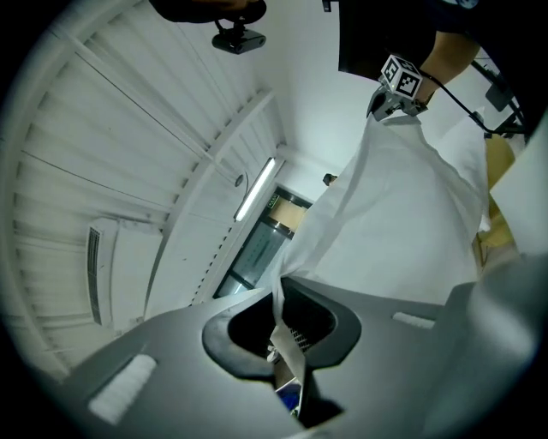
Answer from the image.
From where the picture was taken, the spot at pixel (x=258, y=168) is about 2.56 m away.
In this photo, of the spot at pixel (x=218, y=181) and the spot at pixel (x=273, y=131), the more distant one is the spot at pixel (x=273, y=131).
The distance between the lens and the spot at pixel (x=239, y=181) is 1.71 m.
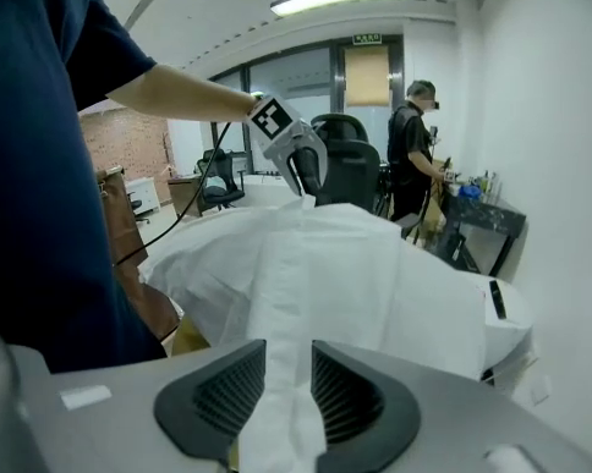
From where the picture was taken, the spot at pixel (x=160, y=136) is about 3.52 m away.
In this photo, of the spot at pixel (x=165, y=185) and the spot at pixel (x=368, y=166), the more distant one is the spot at pixel (x=165, y=185).
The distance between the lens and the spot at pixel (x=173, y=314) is 0.84 m.
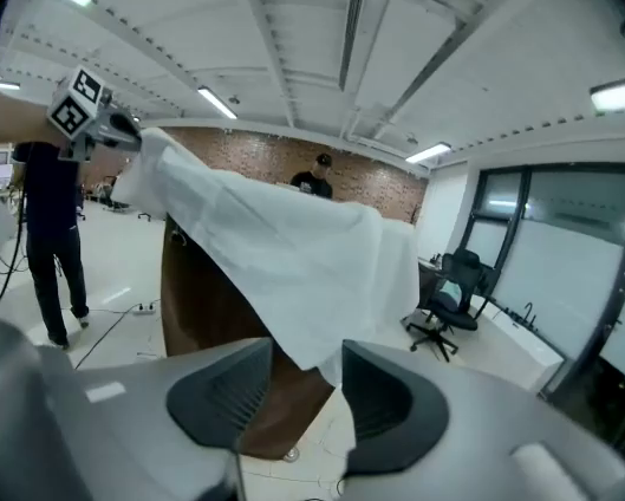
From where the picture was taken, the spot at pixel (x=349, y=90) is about 1.75 m away.
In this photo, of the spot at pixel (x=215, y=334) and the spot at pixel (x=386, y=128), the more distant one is the spot at pixel (x=386, y=128).
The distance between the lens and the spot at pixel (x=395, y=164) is 3.59 m.
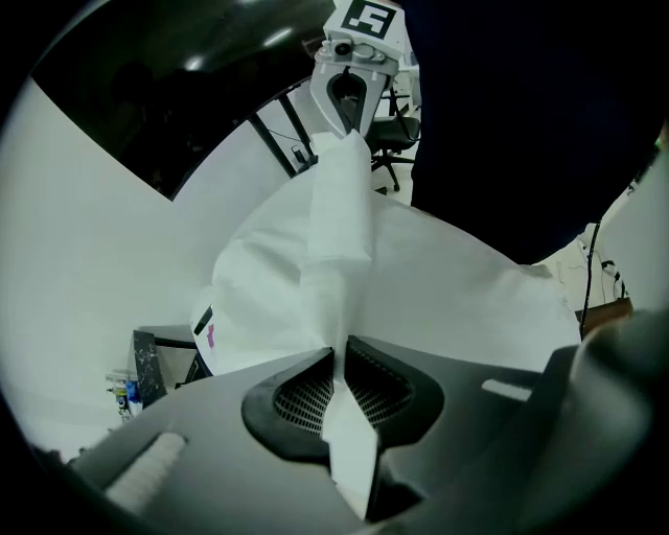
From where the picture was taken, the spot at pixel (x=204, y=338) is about 0.69 m away.
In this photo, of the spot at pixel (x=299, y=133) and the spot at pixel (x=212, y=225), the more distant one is the spot at pixel (x=212, y=225).
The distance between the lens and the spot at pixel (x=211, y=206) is 0.76 m.
